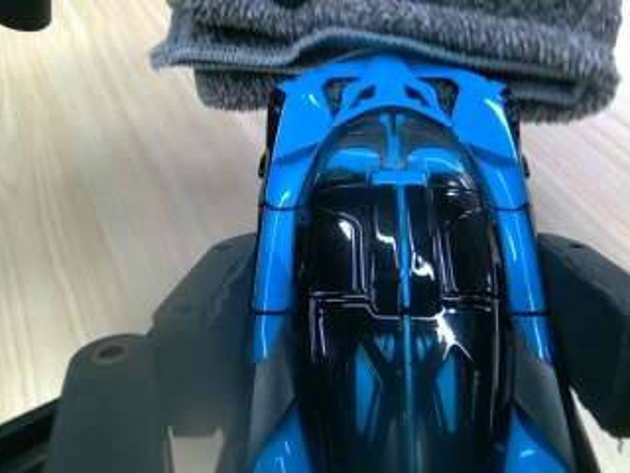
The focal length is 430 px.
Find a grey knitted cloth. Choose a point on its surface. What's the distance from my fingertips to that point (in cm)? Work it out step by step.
Where the fingertips would meet: pixel (389, 260), depth: about 11.2 cm
Grey knitted cloth: pixel (538, 44), depth: about 12.5 cm
Ahead = object depth - fingertip depth = 12.5 - 11.2 = 1.3 cm
Right of the fingertips: about 4.5 cm
Down from the fingertips: about -6.3 cm
Straight-line distance = sqrt(ahead^2 + right^2 + down^2) = sqrt(1.3^2 + 4.5^2 + (-6.3)^2) = 7.9 cm
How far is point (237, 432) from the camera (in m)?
0.071
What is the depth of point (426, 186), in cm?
8.3
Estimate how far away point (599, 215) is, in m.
0.202
